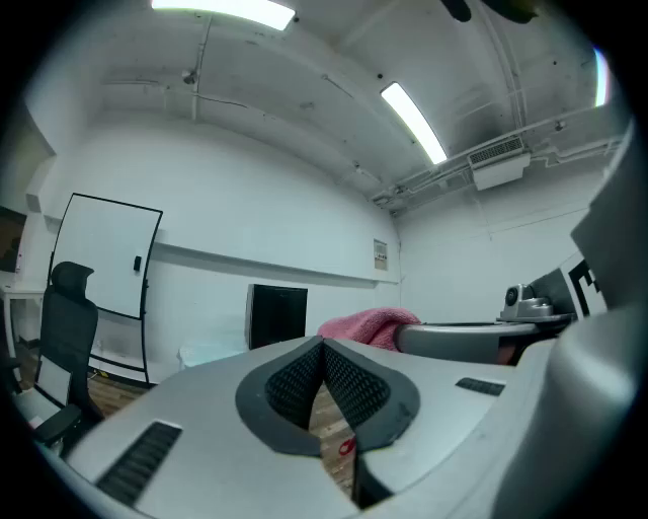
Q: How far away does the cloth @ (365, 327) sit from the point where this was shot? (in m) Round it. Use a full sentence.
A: From the viewpoint of this photo, the cloth @ (365, 327) is 0.1 meters away.
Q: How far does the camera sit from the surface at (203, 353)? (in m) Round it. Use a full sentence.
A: The depth of the surface at (203, 353) is 0.7 meters.
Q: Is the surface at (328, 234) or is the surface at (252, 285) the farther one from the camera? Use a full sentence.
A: Comparing how far the surface at (328, 234) and the surface at (252, 285) are from the camera, the farther is the surface at (328, 234).
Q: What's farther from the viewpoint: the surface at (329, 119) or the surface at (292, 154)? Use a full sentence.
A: Of the two, the surface at (329, 119) and the surface at (292, 154), the farther is the surface at (292, 154).
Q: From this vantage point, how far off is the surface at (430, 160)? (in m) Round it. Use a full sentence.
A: Looking through the camera, the surface at (430, 160) is about 1.6 meters away.
